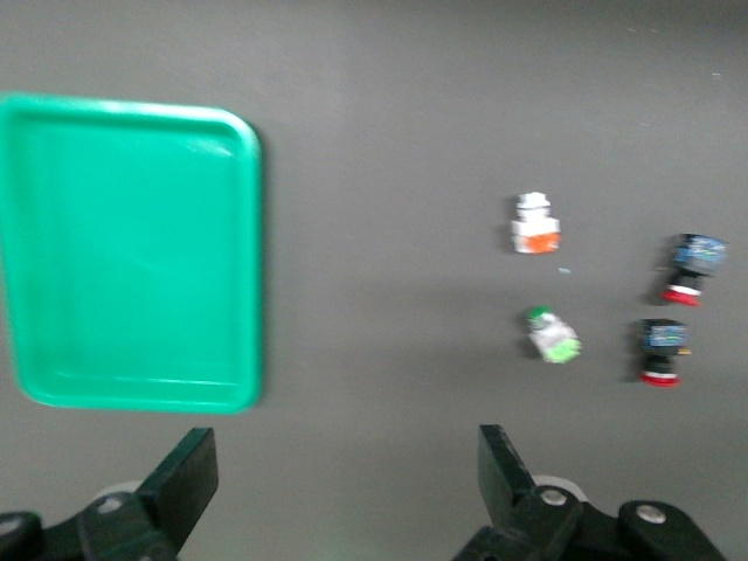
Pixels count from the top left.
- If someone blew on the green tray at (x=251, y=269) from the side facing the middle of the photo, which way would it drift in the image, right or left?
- left
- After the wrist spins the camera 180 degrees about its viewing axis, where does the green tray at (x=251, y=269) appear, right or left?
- right
